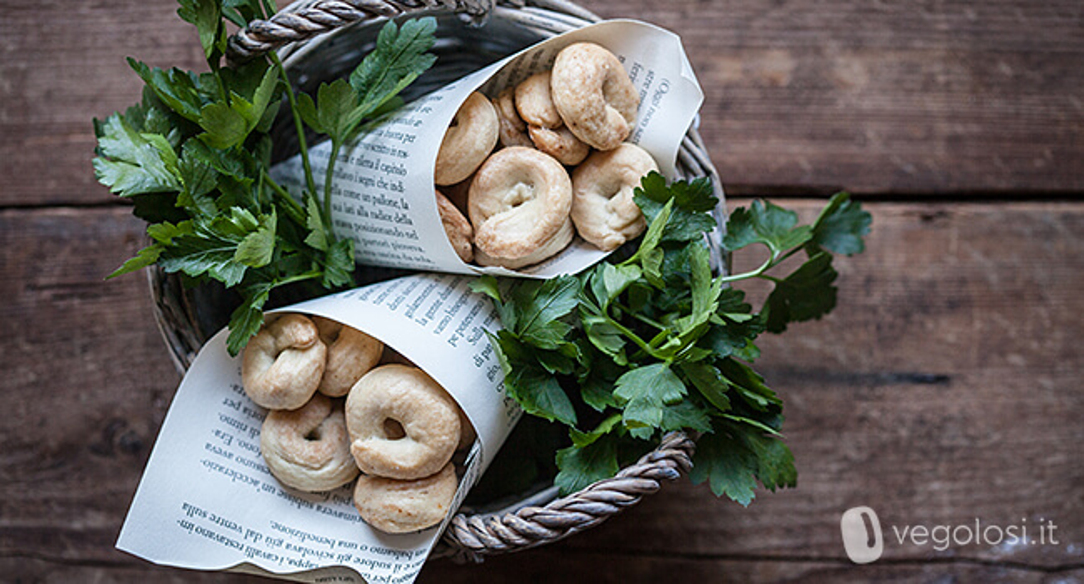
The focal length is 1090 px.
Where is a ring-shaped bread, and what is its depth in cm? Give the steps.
Pixel: (517, 202)
Opposite edges: (487, 256), (546, 154)
Apparent size = sqrt((546 - 487)**2 + (256 - 154)**2) = 118 px
Physical size ~ 4.5 cm
Distance from the camera = focal length * physical size / apparent size = 1090 * 4.5 / 118 = 41.6 cm
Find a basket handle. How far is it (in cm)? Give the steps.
Pixel: (571, 506)
Opposite edges: (454, 549), (691, 456)
Apparent size = sqrt((691 - 454)**2 + (549 - 456)**2) = 255 px
Physical size ~ 9.2 cm
Distance from the camera = focal length * physical size / apparent size = 1090 * 9.2 / 255 = 39.3 cm
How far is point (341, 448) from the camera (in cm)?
42.7
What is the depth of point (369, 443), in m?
0.408
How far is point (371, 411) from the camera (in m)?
0.411
